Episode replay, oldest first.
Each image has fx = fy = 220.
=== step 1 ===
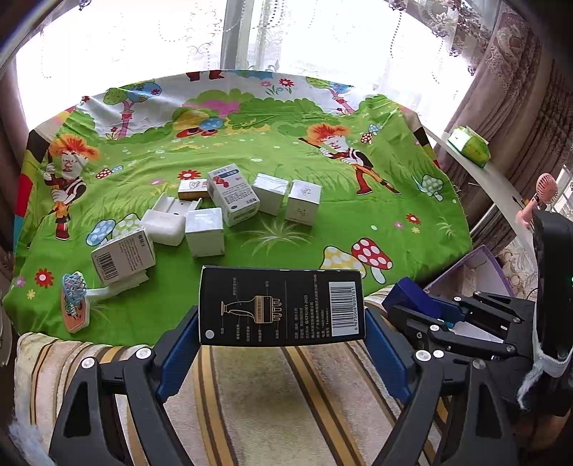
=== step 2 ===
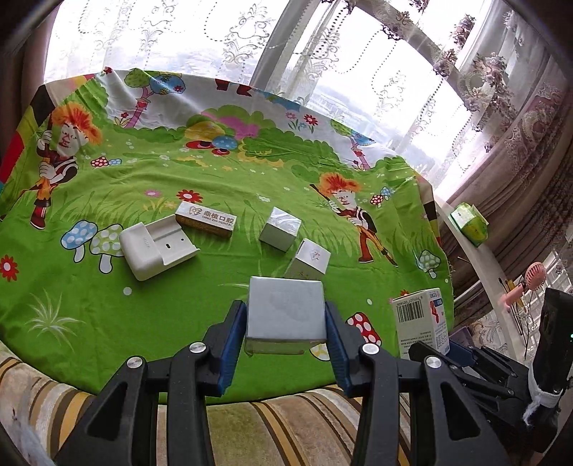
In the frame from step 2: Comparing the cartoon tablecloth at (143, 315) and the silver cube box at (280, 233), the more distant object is the silver cube box.
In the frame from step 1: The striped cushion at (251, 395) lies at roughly 115 millimeters from the camera.
